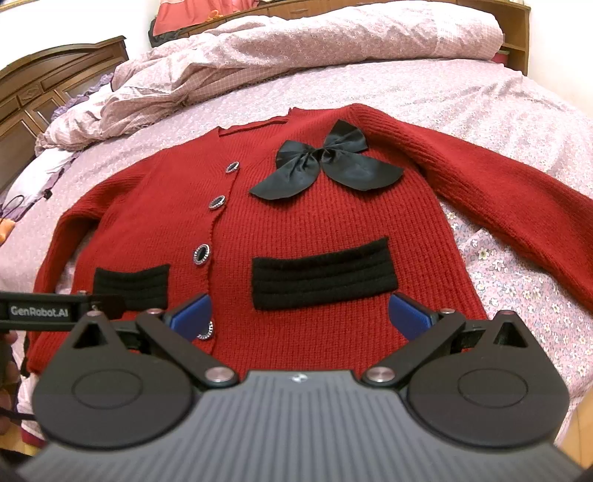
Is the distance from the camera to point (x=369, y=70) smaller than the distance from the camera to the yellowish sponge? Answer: no yellowish sponge in view
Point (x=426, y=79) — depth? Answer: about 51.3 centimeters
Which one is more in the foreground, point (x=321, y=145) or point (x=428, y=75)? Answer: point (x=321, y=145)
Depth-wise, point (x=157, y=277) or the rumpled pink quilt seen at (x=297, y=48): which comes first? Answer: point (x=157, y=277)
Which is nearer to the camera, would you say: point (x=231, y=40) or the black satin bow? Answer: the black satin bow
